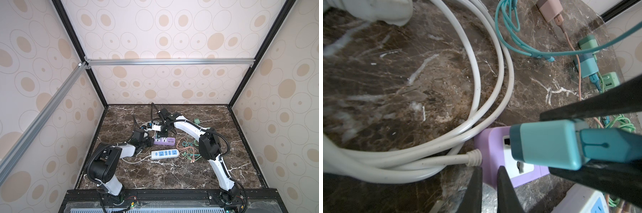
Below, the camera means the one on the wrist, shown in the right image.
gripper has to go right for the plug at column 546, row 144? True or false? True.
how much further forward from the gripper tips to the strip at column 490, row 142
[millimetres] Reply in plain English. Projected onto the approach axis, the distance from the fingertips to the strip at column 490, row 142 comes to 15 millimetres.
